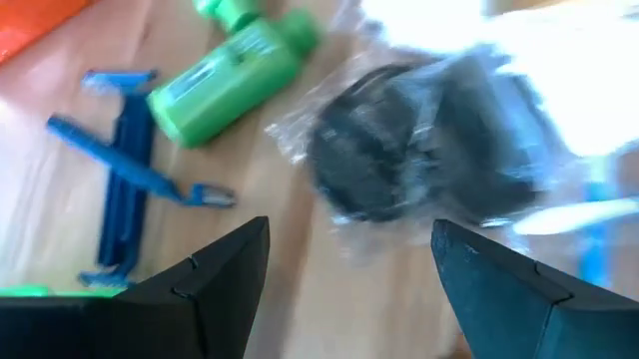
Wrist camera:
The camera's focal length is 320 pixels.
So how far away from us is the green Pert bottle at pixel (252,66) in this picture?
It's roughly 172 millimetres from the lens.
Measure the sideways offset of the green Pert bottle at pixel (252,66) from the jaws.
Best guess: 48 millimetres to the left.
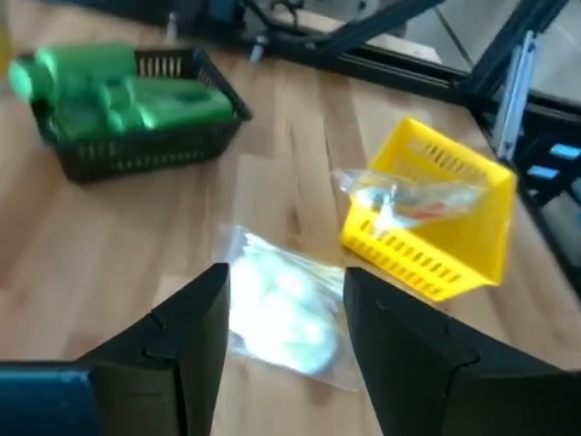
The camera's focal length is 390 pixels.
So how far away from us is the black basket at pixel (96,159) in this picture?
It's roughly 279 millimetres from the lens.
Measure the sideways offset of the yellow bin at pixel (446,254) from the jaws.
Best guess: 118 millimetres to the right.
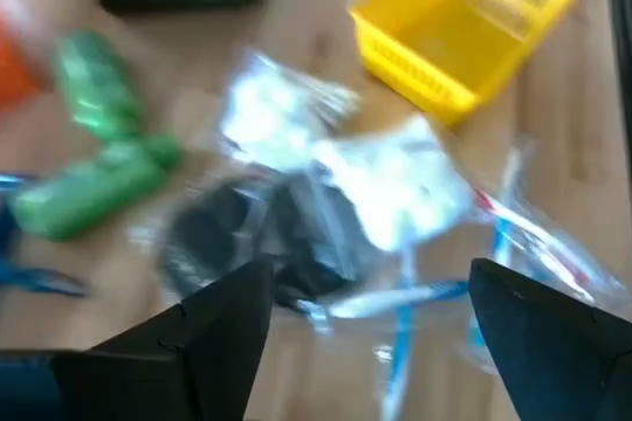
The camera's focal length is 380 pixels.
So how far away from us is the green bottle at pixel (62,206) in this picture?
It's roughly 230 millimetres from the lens.
Measure the sideways offset of the green bottle at pixel (62,206) from the jaws.
Best guess: 179 millimetres to the left.
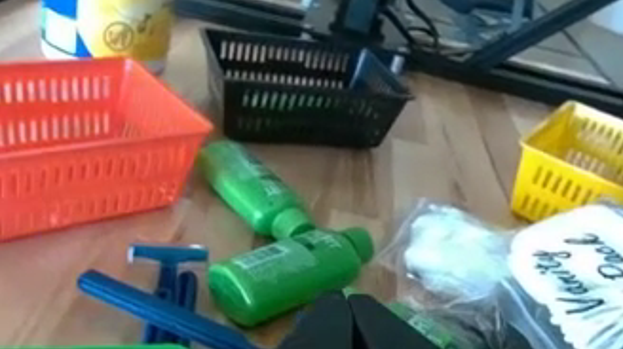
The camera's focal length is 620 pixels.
So how far away from us is the green bottle at pixel (249,184) in this picture?
It's roughly 380 millimetres from the lens.
Measure the sideways offset of the green bottle at pixel (249,184) from the jaws.
Best guess: 36 millimetres to the left.
